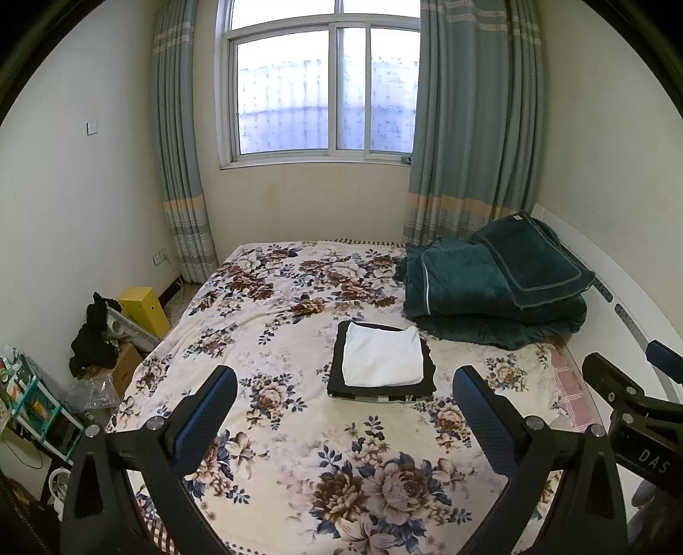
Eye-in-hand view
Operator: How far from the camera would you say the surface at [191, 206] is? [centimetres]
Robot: 140.7 centimetres
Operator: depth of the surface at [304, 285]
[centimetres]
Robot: 109.2 centimetres
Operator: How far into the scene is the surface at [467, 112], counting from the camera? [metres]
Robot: 1.030 metres
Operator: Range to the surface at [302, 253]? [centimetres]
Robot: 132.3 centimetres
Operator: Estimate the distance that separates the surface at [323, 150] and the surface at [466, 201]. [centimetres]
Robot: 91.7 centimetres
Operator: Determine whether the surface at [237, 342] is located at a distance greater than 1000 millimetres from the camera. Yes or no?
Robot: no
